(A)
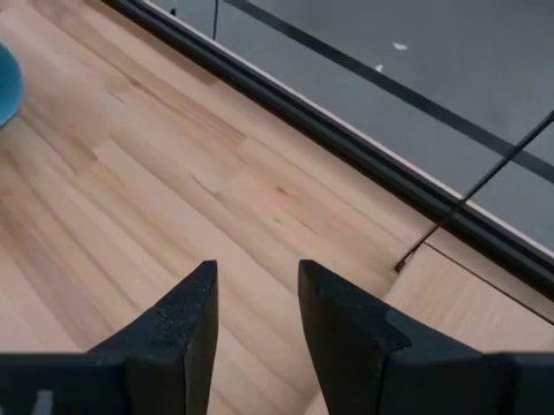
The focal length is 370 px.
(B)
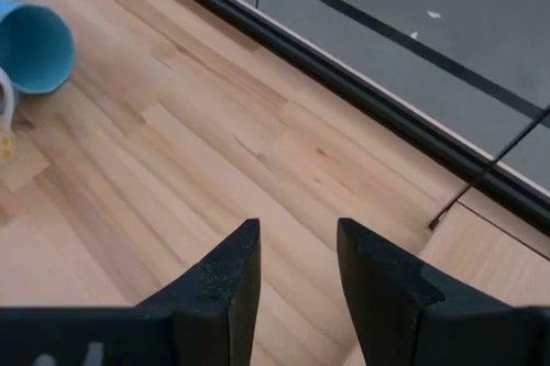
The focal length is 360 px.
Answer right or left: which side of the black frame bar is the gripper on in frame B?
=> left
